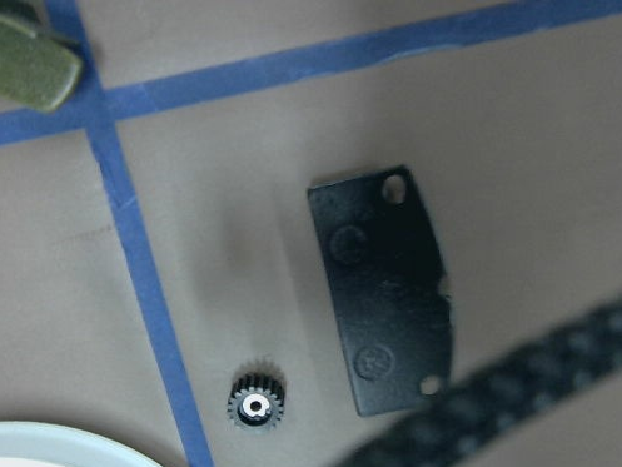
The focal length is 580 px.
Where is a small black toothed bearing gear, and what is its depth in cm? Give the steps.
Position in the image: (255, 407)
Edge pixels: (255, 373), (255, 431)
Span in the image = 431 - 373 = 58 px
Real span: about 2.2 cm
Distance from the camera = focal length * real span / span in the image = 580 * 2.2 / 58 = 22.0 cm
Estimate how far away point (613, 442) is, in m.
0.236
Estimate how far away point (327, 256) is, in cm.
19.7
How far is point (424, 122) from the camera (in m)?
0.192
